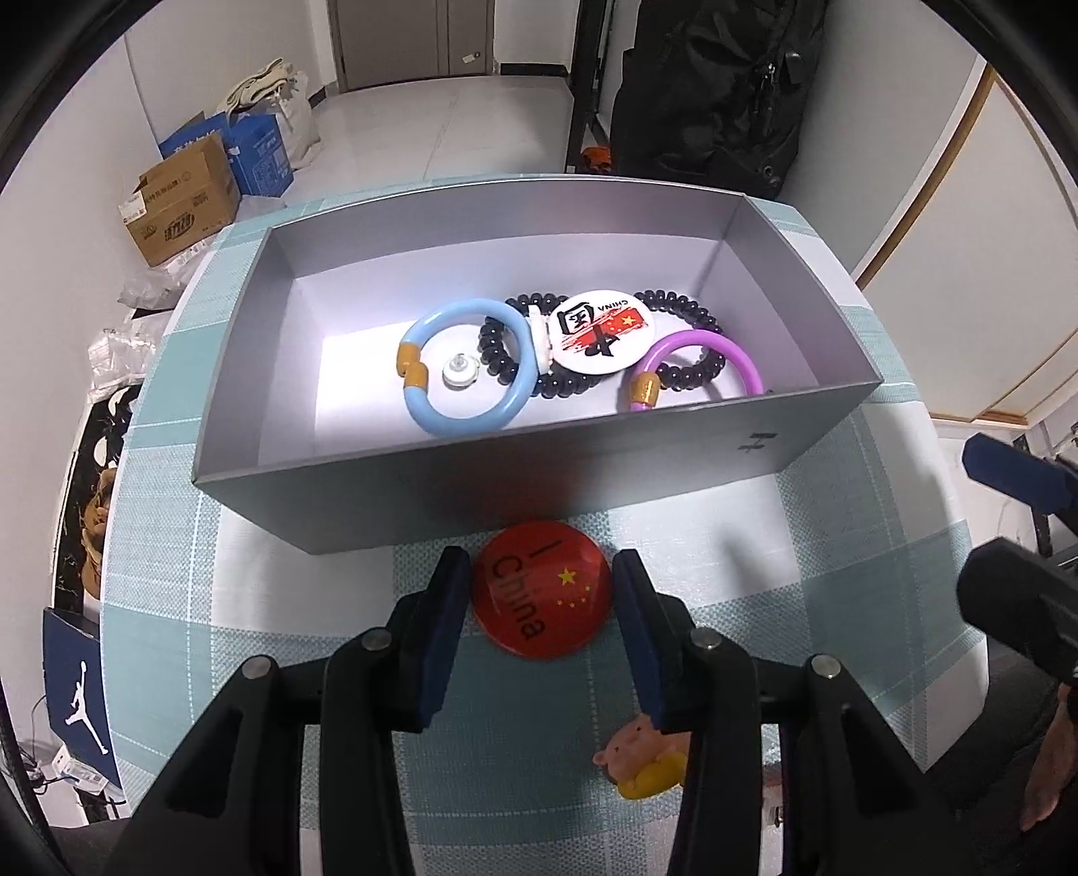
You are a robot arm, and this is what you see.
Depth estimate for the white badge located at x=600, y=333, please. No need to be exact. about 6 in
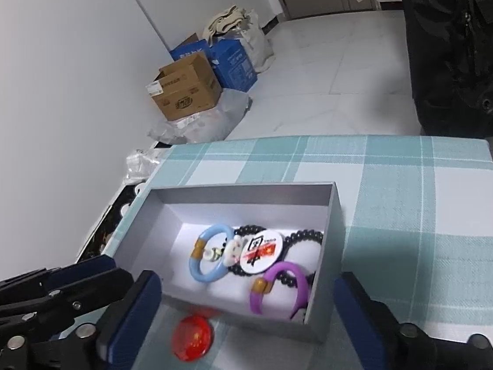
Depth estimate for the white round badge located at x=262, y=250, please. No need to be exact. about 9 in
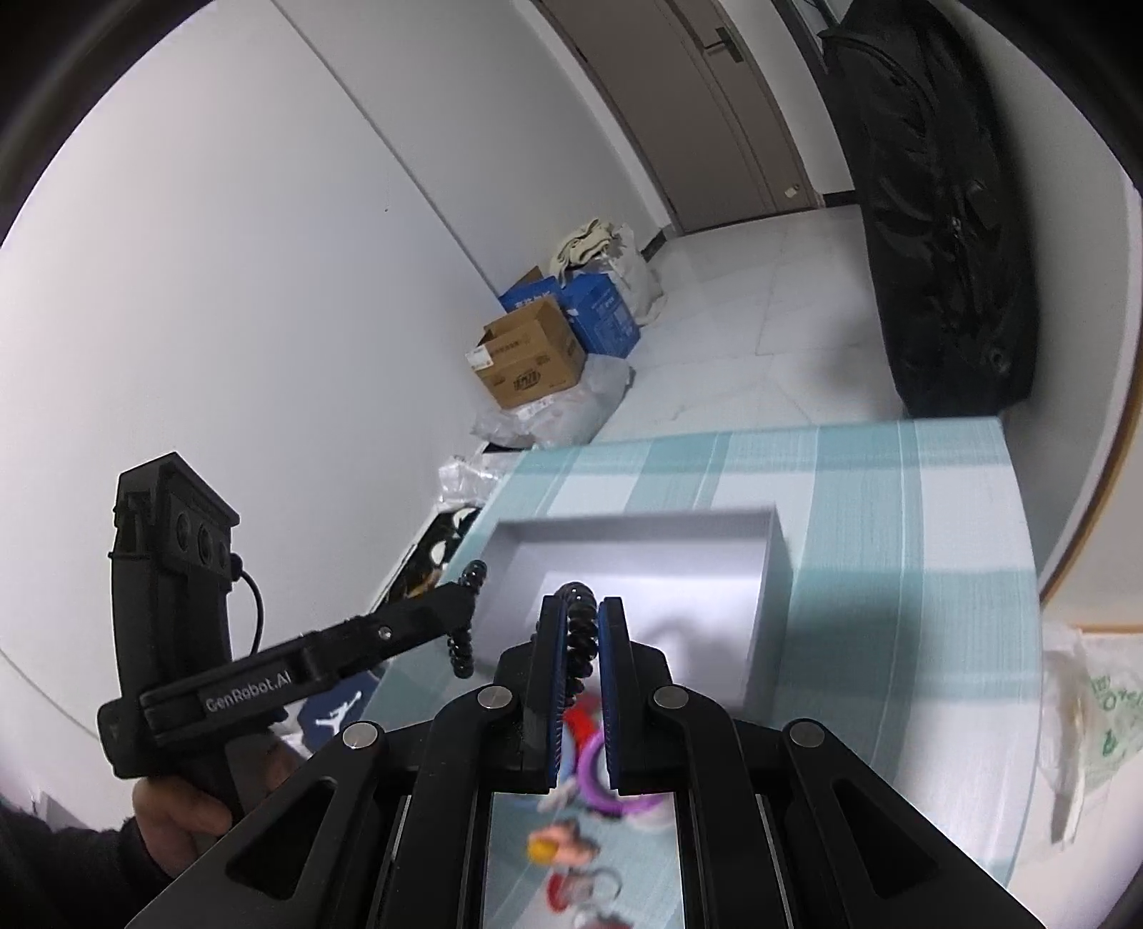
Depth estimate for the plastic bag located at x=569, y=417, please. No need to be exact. about 45 in
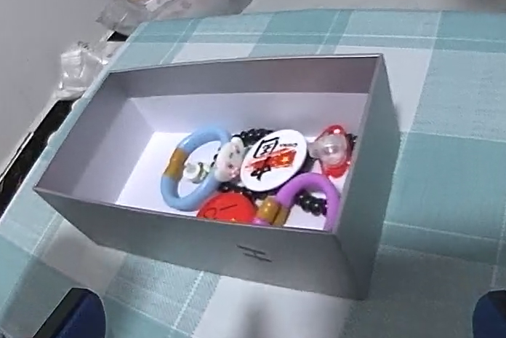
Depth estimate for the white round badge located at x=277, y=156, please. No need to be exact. about 10 in
